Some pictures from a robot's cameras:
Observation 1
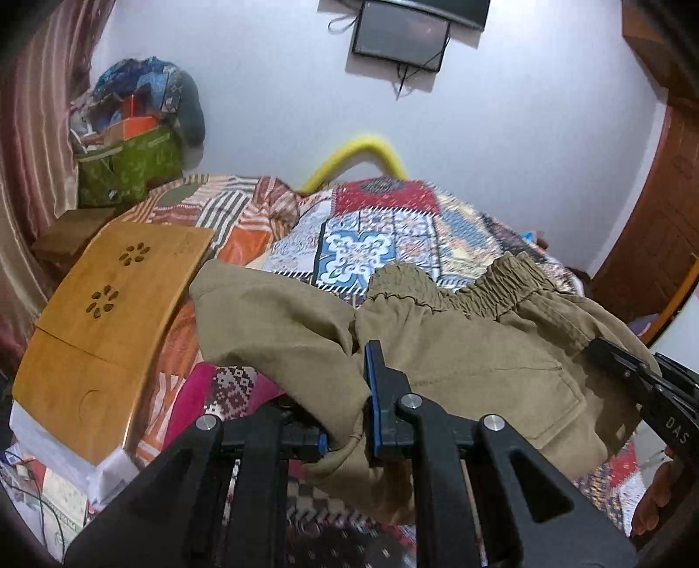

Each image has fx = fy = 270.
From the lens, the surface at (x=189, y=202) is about 624 millimetres away.
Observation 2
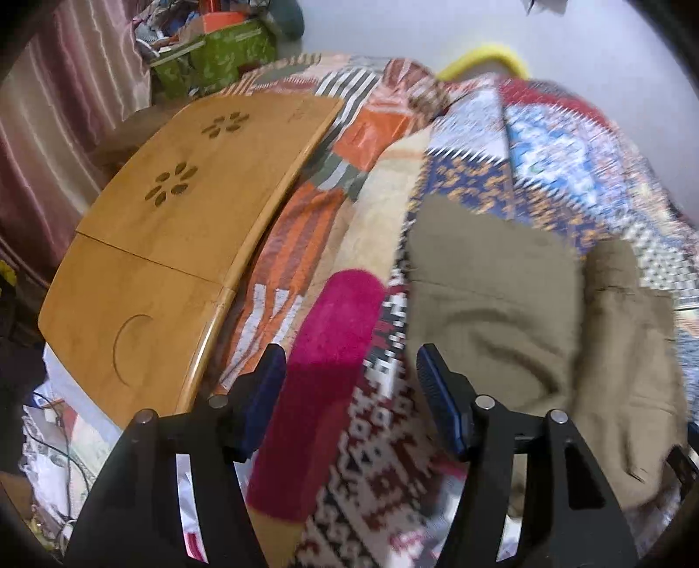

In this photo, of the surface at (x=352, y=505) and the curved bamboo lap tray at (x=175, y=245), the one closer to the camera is the surface at (x=352, y=505).
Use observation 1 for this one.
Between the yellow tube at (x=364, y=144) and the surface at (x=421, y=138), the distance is 287 millimetres.
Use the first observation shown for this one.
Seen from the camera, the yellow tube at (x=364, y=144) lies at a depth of 1161 millimetres.
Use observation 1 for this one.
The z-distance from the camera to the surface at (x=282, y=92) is 991 millimetres.
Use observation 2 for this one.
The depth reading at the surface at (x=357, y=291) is 173 millimetres.
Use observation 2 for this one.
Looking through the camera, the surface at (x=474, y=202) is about 222 millimetres away.
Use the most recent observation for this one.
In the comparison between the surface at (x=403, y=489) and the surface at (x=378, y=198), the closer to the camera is the surface at (x=403, y=489).
